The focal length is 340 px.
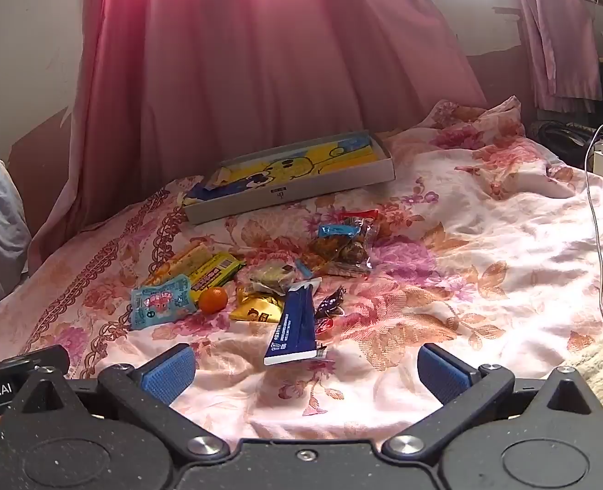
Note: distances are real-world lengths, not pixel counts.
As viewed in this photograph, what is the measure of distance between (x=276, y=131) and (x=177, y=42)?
0.36 metres

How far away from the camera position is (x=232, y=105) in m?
0.86

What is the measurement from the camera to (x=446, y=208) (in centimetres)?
47.6

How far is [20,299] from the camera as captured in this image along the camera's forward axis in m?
0.50

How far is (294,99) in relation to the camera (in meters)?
0.83

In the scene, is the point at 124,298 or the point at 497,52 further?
the point at 497,52

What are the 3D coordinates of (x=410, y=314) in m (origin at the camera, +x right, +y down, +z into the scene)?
(0.115, 0.072, 0.342)

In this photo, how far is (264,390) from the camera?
0.29 metres

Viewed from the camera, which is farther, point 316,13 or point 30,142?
point 30,142

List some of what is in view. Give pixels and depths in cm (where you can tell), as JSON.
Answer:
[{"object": "dark-blue stick pack", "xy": [295, 328], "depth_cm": 32.3}, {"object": "yellow-green wrapper", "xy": [215, 269], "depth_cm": 48.5}, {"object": "gold sachet", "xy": [256, 309], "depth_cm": 37.3}, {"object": "white cable", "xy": [597, 232]}]

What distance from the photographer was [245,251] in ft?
1.71

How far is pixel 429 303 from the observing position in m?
0.34

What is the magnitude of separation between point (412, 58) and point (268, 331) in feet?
2.09

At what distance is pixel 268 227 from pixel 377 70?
55.7cm

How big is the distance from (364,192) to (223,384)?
358 mm

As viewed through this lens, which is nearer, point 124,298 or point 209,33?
point 124,298

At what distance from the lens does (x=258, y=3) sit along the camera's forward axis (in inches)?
27.32

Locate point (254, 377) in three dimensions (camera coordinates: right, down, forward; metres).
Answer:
(-0.046, 0.126, 0.309)
